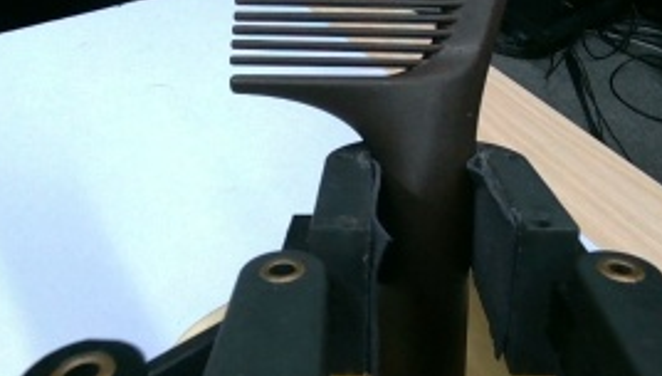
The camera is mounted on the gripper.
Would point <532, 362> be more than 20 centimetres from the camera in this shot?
no
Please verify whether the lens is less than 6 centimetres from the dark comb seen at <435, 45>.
no
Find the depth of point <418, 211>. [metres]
0.096
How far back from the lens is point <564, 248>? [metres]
0.072
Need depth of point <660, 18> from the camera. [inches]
64.3
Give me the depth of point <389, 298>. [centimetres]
10.1
